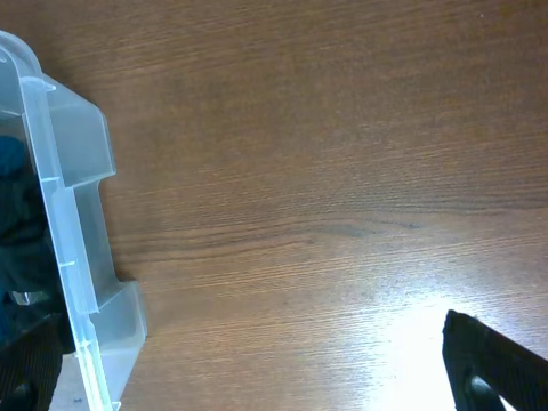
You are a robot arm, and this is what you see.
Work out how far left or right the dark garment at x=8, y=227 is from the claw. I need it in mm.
left: 180
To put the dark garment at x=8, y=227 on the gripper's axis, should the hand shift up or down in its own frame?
down
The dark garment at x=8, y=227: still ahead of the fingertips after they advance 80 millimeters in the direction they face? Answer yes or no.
Yes.
